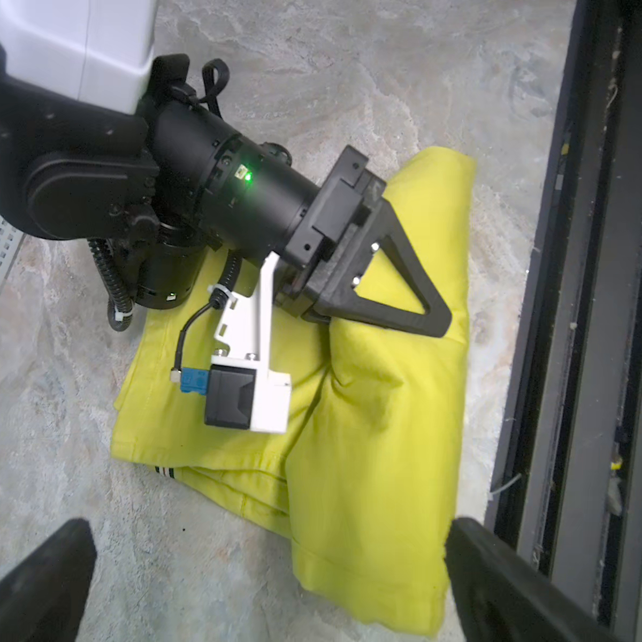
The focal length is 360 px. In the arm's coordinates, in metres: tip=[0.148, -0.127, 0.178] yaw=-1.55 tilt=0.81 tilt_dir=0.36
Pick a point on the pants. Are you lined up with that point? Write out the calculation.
Pants: at (373, 472)
Where the gripper would land if lowered straight down: (339, 481)
Offset right in the picture ≈ 0.019 m
Offset up in the picture ≈ 0.006 m
Picture right, in the arm's axes = (cos(yaw), sin(yaw)) = (cos(-1.55), sin(-1.55)) = (0.021, -1.000)
Picture up, in the arm's axes = (-sin(yaw), cos(yaw)) = (1.000, 0.021)
Move = offset right × picture right + offset up × picture up = 0.019 × (0.021, -1.000) + 0.006 × (1.000, 0.021) = (0.006, -0.019) m
Target = tip + move = (0.148, -0.127) + (0.006, -0.019) = (0.154, -0.146) m
Distance to move = √(0.006² + (-0.019)²) = 0.01992 m
Lined up (within 0.02 m)? 0.01992 < 0.02, so yes
